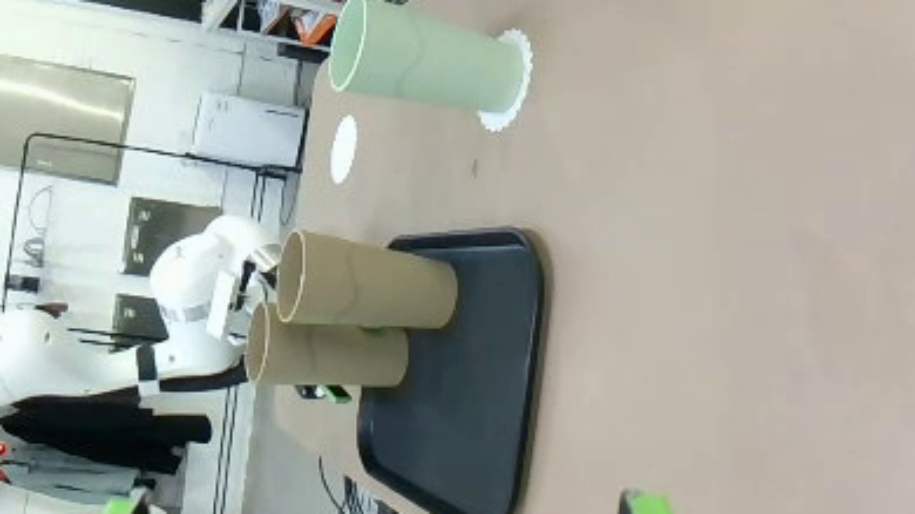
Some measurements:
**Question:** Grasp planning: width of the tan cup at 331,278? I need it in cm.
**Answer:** 7cm.

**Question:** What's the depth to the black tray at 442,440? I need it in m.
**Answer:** 0.78m.

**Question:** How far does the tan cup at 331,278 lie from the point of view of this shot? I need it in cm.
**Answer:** 74cm.

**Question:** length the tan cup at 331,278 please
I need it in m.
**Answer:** 0.17m.

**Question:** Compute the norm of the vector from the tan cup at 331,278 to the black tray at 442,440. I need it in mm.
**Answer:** 190mm.

